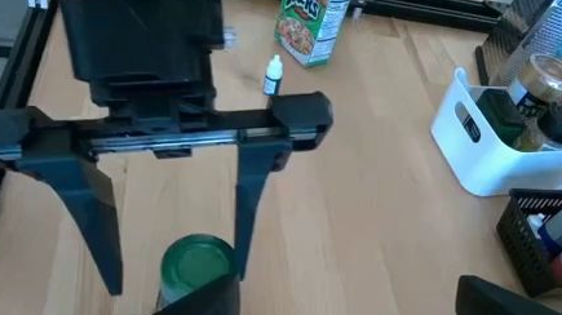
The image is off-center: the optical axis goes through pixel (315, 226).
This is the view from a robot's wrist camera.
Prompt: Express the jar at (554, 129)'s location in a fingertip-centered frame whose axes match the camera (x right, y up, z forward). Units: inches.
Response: (9.4, 4.5, 12.7)

